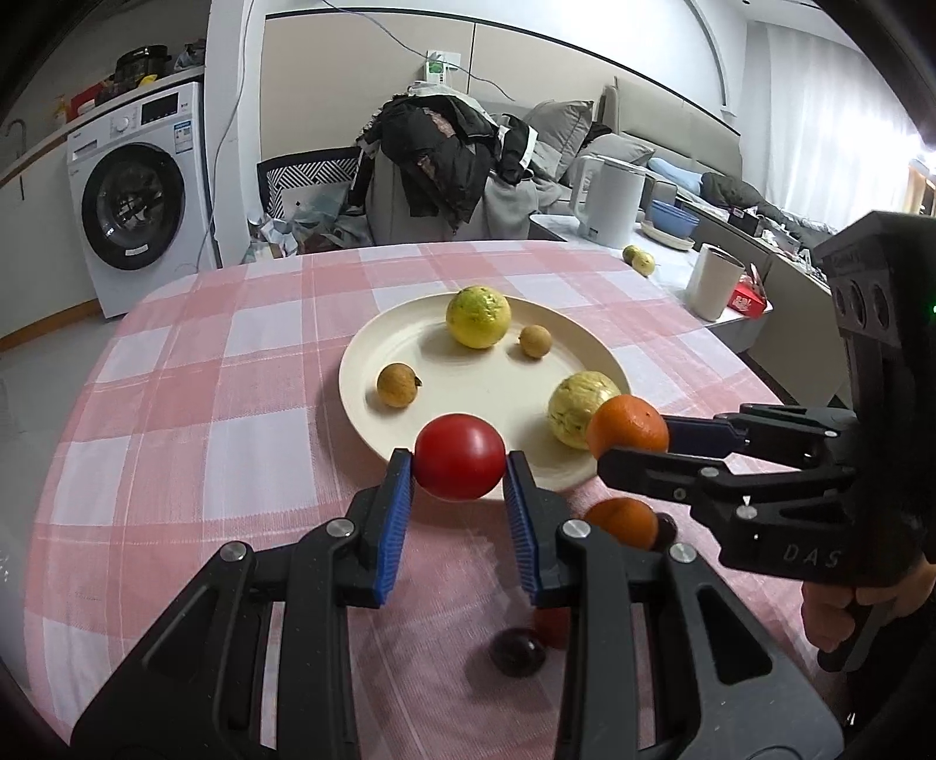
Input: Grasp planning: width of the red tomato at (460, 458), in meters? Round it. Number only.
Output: 0.03
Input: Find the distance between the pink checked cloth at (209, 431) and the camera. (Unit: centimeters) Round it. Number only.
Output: 20
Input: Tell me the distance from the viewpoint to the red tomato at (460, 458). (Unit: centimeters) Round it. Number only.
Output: 11
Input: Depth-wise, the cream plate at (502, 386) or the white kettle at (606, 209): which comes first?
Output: cream plate
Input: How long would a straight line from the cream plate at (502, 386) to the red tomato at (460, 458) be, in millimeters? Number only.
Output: 151
